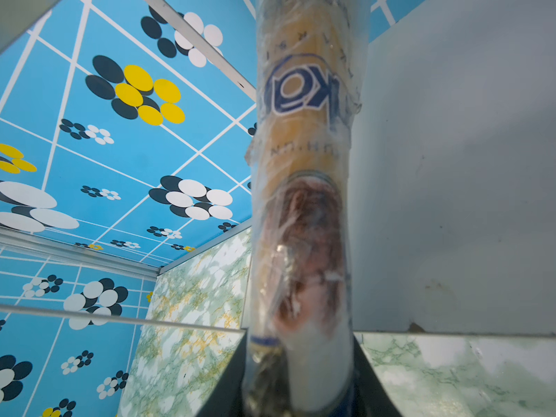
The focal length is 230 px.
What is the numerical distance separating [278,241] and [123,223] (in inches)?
27.23

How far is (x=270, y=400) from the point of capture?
0.057 metres

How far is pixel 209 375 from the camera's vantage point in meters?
0.431

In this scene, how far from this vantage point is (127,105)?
349 millimetres

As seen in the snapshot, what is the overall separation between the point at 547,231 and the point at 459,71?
3.48 inches

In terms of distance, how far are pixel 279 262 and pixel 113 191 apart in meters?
0.578

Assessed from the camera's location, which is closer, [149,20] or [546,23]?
[546,23]

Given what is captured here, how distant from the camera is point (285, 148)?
0.225 feet

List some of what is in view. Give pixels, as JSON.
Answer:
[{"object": "clear pack", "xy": [302, 217]}]

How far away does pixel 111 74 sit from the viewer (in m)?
0.312

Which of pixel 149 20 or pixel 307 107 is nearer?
pixel 307 107

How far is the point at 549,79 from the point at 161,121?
0.410 meters

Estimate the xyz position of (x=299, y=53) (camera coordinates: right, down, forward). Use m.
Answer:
(0.007, -0.046, 0.072)

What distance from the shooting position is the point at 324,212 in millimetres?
64

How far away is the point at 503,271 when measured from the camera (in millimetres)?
78

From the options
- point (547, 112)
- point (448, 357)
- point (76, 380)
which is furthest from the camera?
point (76, 380)

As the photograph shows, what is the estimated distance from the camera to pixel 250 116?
35.0 centimetres

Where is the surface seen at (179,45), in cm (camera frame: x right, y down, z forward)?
(-11.4, -18.0, 27.7)
